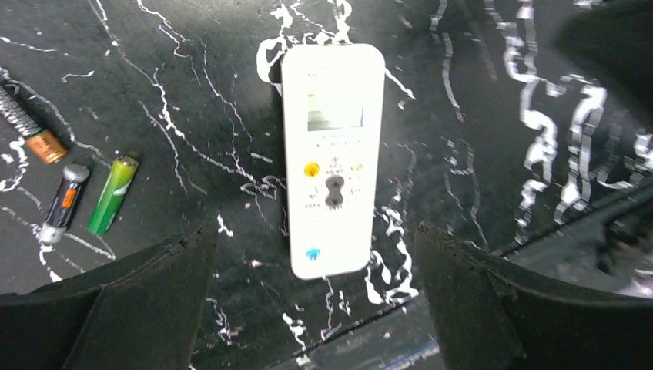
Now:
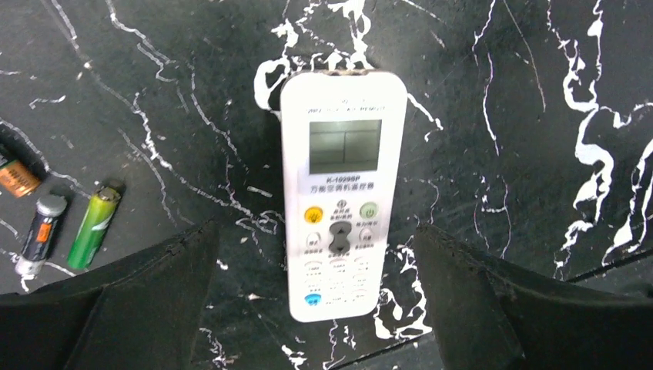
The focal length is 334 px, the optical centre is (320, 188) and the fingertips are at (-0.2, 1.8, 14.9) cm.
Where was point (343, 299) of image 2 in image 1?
[339, 255]
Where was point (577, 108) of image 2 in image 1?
[521, 79]
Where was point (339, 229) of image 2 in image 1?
[333, 182]
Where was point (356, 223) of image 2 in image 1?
[347, 177]
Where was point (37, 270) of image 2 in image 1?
[58, 239]
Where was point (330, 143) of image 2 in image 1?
[324, 105]
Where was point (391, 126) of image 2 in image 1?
[373, 88]
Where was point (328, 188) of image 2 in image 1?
[323, 144]
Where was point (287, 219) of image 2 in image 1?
[288, 176]
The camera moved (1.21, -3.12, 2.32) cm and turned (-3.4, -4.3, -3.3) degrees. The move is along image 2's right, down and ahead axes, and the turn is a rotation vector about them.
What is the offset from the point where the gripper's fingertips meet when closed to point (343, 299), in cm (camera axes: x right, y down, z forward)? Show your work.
In image 1: (339, 255)
Lens distortion: small
Corrected for the turn = (339, 255) rotated by (3.4, 4.3, 3.3) degrees = (361, 237)
Shift in y = 237 - 299 = -62 px
Pixels from centre = 237 - 188 = 49 px
Depth = (focal length · move down - pixels from centre · move ahead) / shift = (334 · (-3.12) - 49 · 2.32) / (-62) = (-1042.08 - 113.68) / (-62) = -1155.76 / (-62) = 18.6 cm
Right of the camera = (x - centre x) · depth / focal length = (343 - 320) · 18.6 / 334 = 1.3 cm
Down from the camera = (y - centre y) · depth / focal length = (299 - 188) · 18.6 / 334 = 6.2 cm
Offset = (right, down, depth) - fingertips = (1.3, 6.2, 18.6) - (-0.2, 1.8, 14.9) = (1.5, 4.4, 3.7) cm
Between the fingers? no
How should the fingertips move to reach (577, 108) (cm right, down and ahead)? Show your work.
In image 1: (521, 79)
Lens distortion: small
Corrected for the turn = (521, 79) rotated by (3.4, 4.3, 3.3) degrees = (569, 64)
Shift in y = 64 - 108 = -44 px
Pixels from centre = 64 - 188 = -124 px
Depth = (focal length · move down - pixels from centre · move ahead) / shift = (334 · (-3.12) - (-124) · 2.32) / (-44) = (-1042.08 - (-287.68)) / (-44) = -754.4 / (-44) = 17.1 cm
Right of the camera ≈ 13.4 cm
Down from the camera ≈ -4.2 cm
Offset = (right, down, depth) - fingertips = (13.4, -4.2, 17.1) - (-0.2, 1.8, 14.9) = (13.6, -6.0, 2.2) cm
Between the fingers? no
